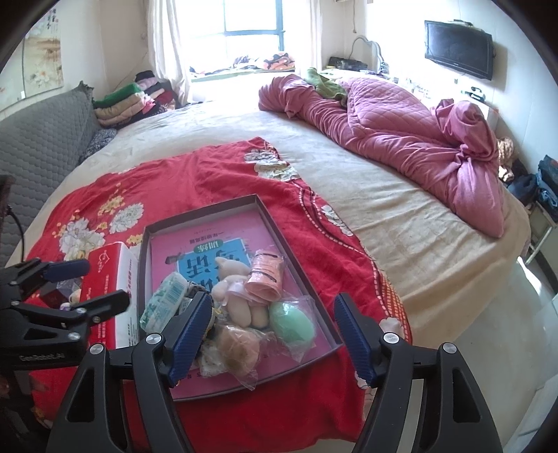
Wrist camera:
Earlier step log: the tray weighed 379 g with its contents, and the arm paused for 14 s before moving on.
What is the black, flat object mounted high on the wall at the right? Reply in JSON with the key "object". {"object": "television"}
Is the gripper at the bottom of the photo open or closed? It is open.
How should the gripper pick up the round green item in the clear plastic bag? Close gently around the item itself rather than pinching only the loose plastic, so the bag doesn't slip or tear.
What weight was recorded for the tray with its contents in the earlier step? The tray with its contents was recorded at 379 g.
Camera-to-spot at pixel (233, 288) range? roughly 22.2 centimeters
